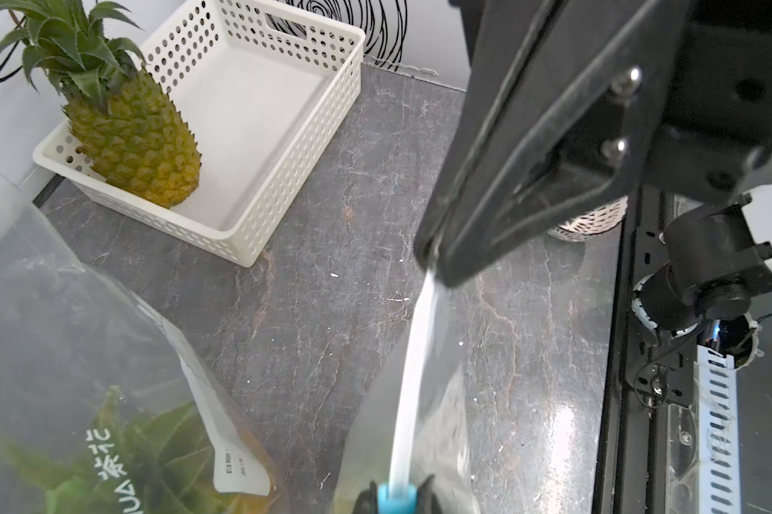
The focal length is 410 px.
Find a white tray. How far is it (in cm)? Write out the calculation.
Position in the image: (263, 87)
Edges: (145, 64), (312, 168)
Size in pixels = √((312 - 145)² + (168 - 64)²) = 197 px
Real size ≈ 26.2 cm
Depth = focal length · real size / size in pixels = 410 · 26.2 / 197 = 54.5 cm
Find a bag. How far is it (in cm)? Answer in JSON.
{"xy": [54, 490], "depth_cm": 15.7}
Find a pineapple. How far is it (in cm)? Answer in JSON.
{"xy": [130, 128], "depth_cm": 40.8}
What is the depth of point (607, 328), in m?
0.46
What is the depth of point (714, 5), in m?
0.10
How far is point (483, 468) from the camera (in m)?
0.40
